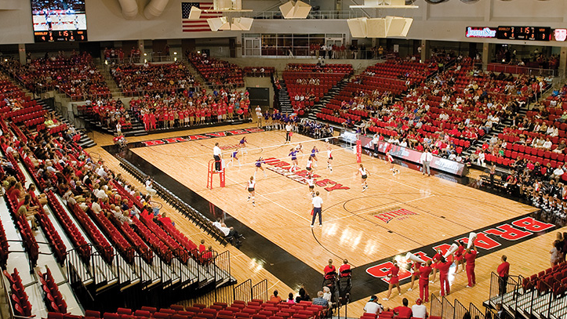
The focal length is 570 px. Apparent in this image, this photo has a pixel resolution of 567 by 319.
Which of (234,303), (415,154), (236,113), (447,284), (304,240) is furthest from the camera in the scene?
(236,113)

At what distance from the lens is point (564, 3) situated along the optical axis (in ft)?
90.6

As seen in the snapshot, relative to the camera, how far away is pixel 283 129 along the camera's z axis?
108 ft

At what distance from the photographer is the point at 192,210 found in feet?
60.9

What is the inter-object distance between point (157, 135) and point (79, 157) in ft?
31.8

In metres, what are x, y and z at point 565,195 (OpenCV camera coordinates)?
(9.03, 1.16, 17.92)

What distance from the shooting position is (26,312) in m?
8.80

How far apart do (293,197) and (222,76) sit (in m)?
21.3

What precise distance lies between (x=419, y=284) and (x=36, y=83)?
28.5 metres

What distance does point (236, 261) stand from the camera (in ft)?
48.7

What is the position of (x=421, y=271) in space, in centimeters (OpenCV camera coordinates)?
(299, 242, 1225)

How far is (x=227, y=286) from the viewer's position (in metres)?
13.2

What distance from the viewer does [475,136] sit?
24.9 metres

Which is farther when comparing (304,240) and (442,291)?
(304,240)

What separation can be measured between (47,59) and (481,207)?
3091 centimetres

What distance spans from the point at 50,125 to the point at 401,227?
1847 centimetres

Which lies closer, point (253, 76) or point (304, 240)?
point (304, 240)

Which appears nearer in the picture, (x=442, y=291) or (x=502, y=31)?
(x=442, y=291)

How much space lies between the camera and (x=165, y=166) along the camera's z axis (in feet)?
80.7

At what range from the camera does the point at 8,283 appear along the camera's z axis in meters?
9.65

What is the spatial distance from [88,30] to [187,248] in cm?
2794

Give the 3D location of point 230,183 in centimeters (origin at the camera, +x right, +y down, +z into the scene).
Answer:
(-198, 92, 2188)

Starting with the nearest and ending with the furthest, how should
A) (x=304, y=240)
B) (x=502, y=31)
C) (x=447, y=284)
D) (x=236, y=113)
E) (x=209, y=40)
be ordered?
1. (x=447, y=284)
2. (x=304, y=240)
3. (x=502, y=31)
4. (x=236, y=113)
5. (x=209, y=40)
